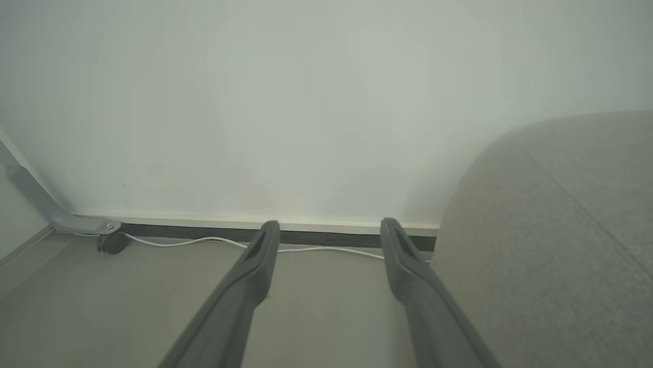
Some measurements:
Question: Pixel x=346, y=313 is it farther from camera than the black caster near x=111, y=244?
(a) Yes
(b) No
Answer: b

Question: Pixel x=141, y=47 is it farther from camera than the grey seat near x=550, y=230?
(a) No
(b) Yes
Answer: b

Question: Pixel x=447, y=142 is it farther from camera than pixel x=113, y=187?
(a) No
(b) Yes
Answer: a

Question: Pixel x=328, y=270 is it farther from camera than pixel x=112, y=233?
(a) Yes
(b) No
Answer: b

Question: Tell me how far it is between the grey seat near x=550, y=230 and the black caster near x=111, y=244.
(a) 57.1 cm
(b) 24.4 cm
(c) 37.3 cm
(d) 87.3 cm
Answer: d

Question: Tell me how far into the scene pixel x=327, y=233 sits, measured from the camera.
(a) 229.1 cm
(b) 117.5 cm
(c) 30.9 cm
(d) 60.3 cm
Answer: d

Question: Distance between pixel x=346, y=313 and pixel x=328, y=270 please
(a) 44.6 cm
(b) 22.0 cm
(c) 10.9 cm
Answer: c

